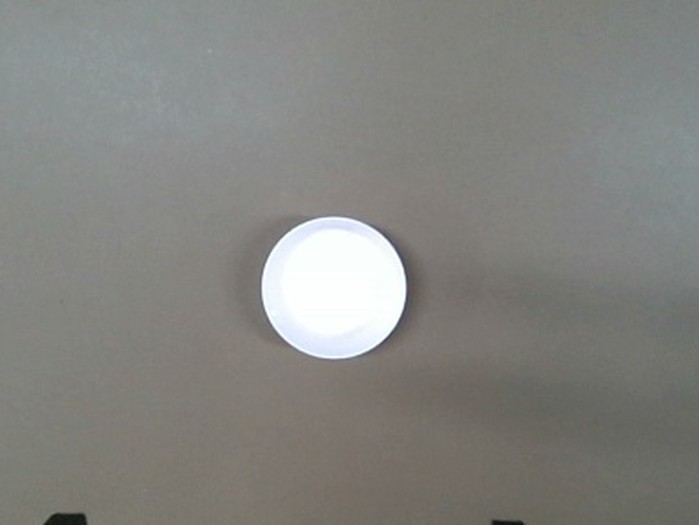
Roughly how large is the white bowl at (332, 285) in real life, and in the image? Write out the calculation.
Physical span ≈ 12.3 cm
Opposite edges: (284, 237), (384, 338)
Apparent span = √((384 - 284)² + (338 - 237)²) = 142 px
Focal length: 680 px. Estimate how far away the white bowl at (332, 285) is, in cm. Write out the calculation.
Distance from the camera = focal length × physical span / apparent span = 680 × 12.3 / 142 = 58.9 cm
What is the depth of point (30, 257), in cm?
61.1
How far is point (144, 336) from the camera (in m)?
0.623
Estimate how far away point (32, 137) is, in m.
0.592
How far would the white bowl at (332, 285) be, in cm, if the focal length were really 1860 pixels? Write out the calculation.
Distance from the camera = focal length × physical span / apparent span = 1860 × 12.3 / 142 = 161.1 cm
